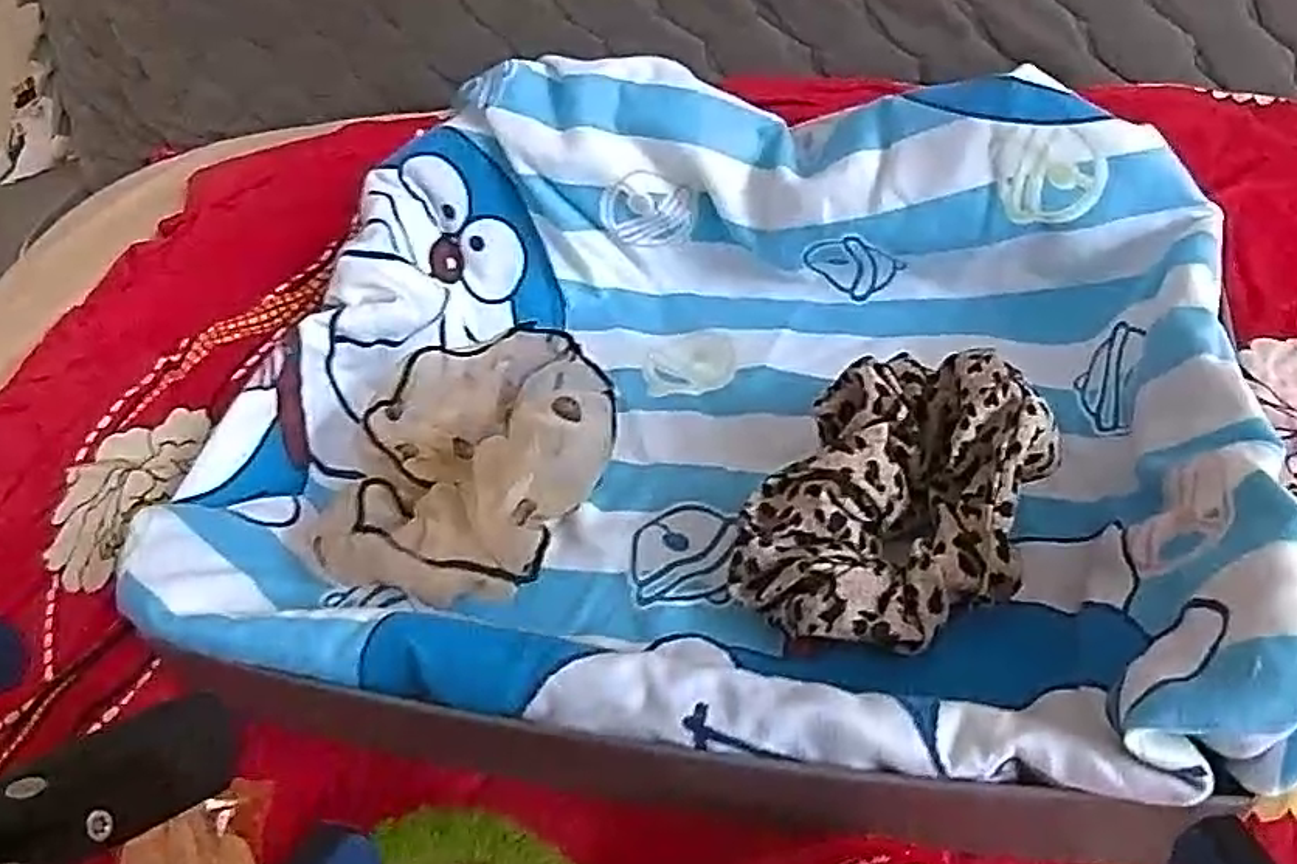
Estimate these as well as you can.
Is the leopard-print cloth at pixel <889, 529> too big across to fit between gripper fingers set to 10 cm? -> No
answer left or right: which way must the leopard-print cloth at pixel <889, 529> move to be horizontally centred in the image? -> Left
